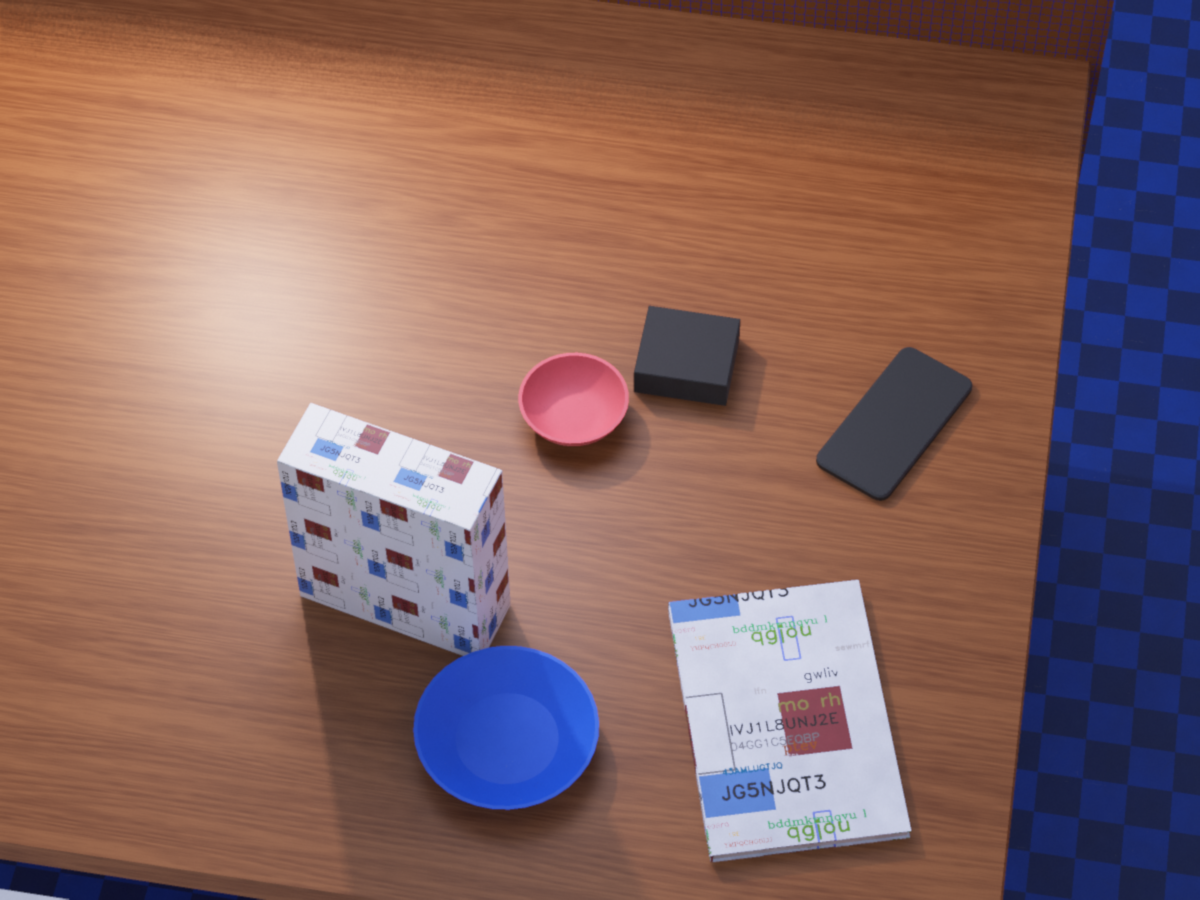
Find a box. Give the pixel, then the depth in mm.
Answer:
(687, 355), 2579 mm

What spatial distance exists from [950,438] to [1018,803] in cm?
70.2

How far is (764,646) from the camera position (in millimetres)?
2441

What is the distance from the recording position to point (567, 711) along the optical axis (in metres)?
2.412

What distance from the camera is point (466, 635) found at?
2421 mm

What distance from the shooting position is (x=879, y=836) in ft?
7.724

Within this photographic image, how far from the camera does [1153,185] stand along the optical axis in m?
3.595

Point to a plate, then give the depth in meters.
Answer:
(506, 727), 2.411 meters

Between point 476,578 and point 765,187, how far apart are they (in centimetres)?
55.7

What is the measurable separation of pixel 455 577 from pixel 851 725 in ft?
1.106

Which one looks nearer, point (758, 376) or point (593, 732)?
point (593, 732)

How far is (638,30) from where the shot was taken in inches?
111.18

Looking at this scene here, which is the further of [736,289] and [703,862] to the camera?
[736,289]

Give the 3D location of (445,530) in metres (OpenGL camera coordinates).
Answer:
(-0.117, -0.061, -2.298)

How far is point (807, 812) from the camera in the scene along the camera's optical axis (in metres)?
2.358

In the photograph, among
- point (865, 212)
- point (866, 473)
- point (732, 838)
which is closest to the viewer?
point (732, 838)

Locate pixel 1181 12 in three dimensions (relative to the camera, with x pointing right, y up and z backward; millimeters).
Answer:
(719, 541, -3746)

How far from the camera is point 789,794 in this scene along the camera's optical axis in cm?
236.7

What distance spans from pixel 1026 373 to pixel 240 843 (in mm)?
785
